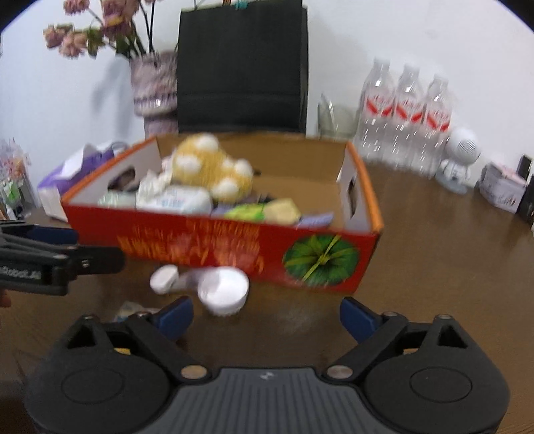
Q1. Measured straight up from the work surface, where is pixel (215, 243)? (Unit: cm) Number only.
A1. 4.4

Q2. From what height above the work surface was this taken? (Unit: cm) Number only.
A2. 17.1

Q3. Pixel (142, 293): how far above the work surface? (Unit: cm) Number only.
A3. 0.0

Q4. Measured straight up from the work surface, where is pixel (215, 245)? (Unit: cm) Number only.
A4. 4.2

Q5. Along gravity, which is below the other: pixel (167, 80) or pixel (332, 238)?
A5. pixel (332, 238)

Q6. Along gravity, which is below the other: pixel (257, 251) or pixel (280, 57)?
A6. pixel (257, 251)

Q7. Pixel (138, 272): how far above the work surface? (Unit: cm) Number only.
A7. 0.0

